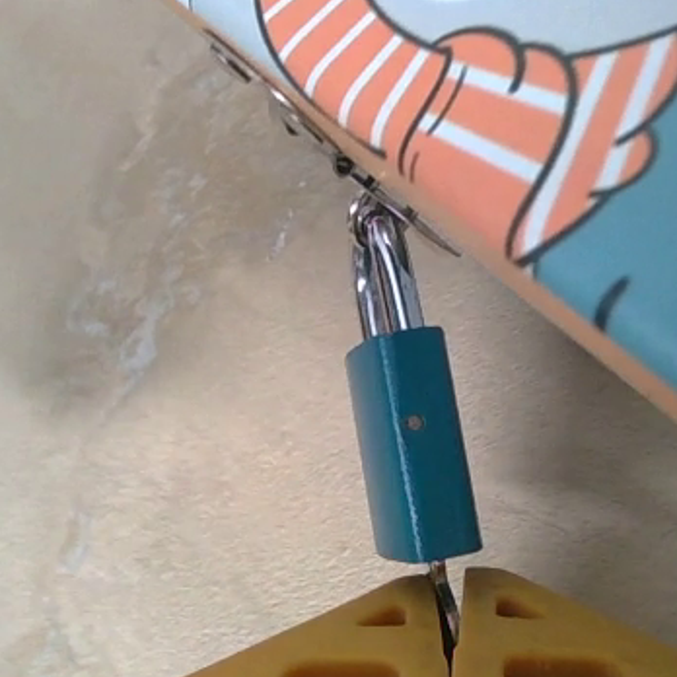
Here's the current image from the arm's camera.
Q: How much jaw opening does the small blue padlock require?
A: Approx. 1 cm
Q: From this vantage point, how far off is the small blue padlock?
A: Approx. 8 cm
Q: How much does the small blue padlock measure along its longest side?
A: Approx. 4 cm
